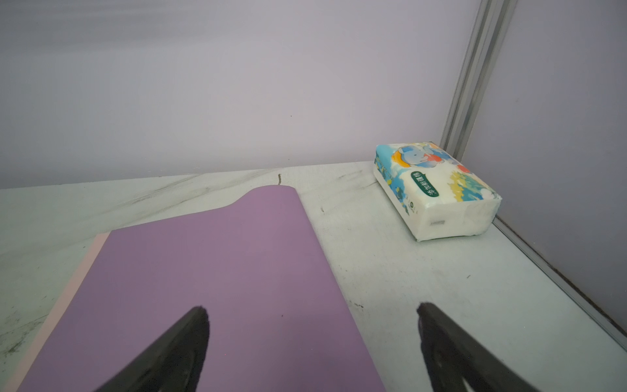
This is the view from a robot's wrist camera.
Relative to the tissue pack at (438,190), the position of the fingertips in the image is lower.
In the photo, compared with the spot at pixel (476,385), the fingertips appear higher.
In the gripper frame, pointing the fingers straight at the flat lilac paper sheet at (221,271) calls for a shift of 9.2 centimetres to the left and 9.1 centimetres down.
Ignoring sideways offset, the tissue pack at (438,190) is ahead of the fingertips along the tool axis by 14.6 centimetres.
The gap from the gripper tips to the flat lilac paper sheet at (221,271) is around 17.2 centimetres.
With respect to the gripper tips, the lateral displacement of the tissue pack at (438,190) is 14.0 centimetres to the right.
